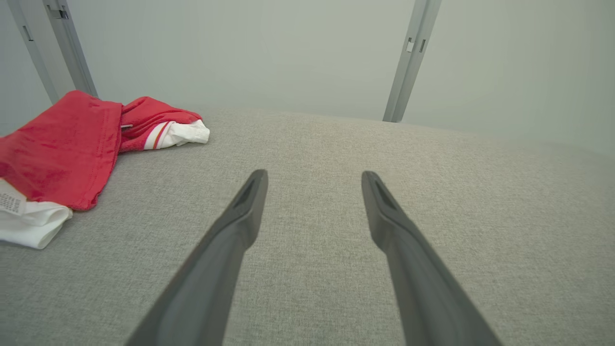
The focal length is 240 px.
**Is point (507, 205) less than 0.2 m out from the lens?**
Nope

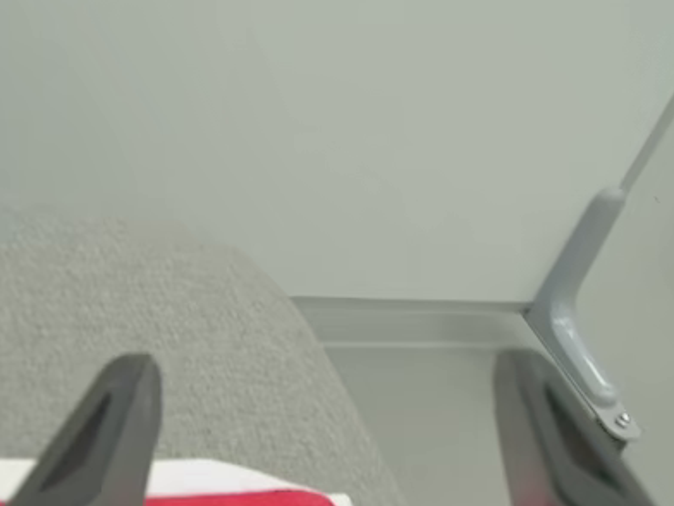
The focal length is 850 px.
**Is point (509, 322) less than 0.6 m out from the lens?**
Nope

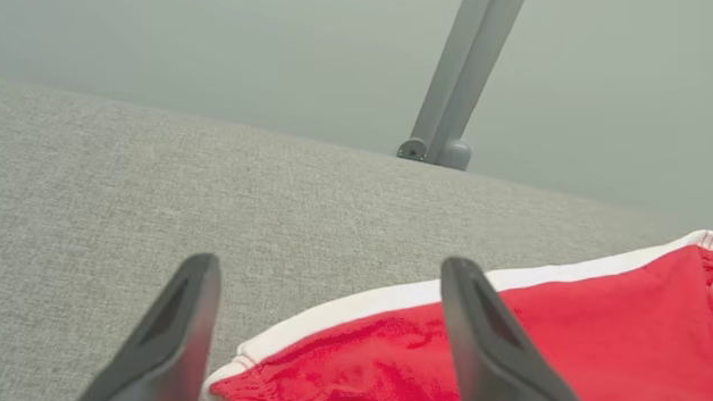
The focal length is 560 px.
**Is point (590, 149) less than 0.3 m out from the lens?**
Nope

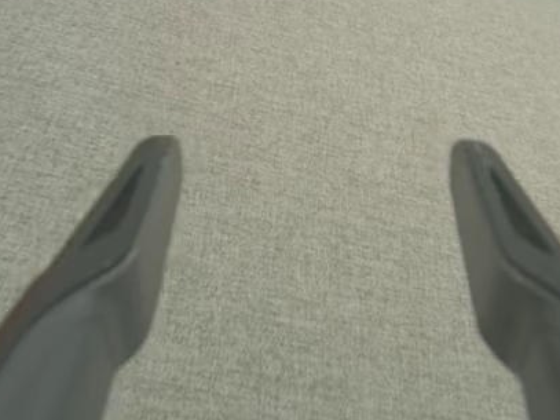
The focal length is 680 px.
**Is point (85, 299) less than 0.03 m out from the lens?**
Nope

